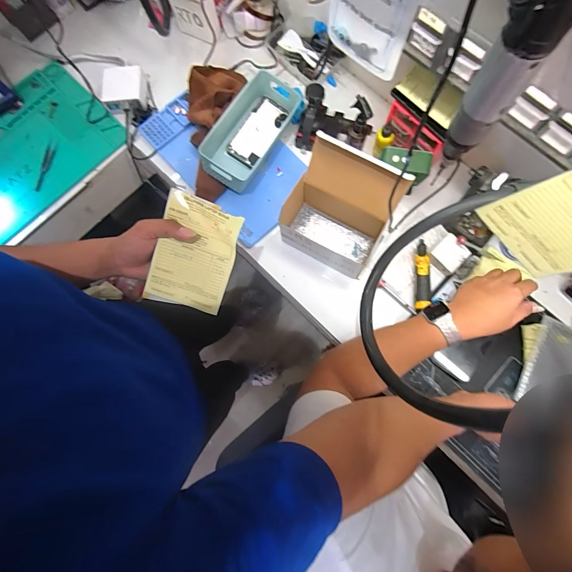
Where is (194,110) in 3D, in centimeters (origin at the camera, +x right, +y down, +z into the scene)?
(-19.1, -36.8, 66.3)

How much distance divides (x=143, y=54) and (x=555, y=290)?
1.052 metres

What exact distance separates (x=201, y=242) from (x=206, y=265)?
0.032 meters

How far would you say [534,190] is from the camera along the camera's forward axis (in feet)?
0.851

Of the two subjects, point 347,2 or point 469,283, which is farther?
point 469,283

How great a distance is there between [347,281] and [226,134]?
15.47 inches

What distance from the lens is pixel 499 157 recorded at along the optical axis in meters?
0.674

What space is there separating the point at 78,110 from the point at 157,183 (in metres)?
0.209

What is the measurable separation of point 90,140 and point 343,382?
0.733 meters

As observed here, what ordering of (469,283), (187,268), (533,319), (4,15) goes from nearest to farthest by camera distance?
(187,268) < (469,283) < (533,319) < (4,15)

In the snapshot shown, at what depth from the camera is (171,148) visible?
27.21 inches

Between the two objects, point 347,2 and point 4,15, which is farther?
point 4,15

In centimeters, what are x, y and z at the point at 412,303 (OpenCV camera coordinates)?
(25.3, 3.5, 60.3)

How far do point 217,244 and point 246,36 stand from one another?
0.609 metres

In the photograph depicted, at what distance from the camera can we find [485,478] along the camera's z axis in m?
0.524

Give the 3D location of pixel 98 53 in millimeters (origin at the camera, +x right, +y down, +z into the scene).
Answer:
(-432, -536, 744)

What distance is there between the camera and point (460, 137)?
9.89 inches

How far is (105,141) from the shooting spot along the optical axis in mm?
698

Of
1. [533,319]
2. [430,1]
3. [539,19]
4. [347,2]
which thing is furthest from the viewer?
[533,319]

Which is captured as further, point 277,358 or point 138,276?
point 277,358

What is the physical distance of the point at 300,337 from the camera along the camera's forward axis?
4.429 feet

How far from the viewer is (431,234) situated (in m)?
0.633

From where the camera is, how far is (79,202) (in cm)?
71.4
